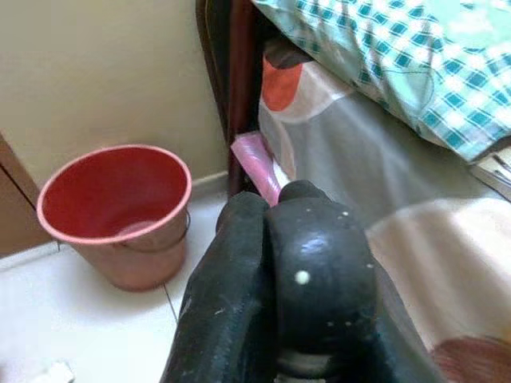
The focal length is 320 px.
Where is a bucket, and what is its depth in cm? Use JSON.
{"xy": [116, 203], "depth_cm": 80.4}
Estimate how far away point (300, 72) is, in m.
0.486
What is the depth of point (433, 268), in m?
0.359
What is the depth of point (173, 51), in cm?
63.5
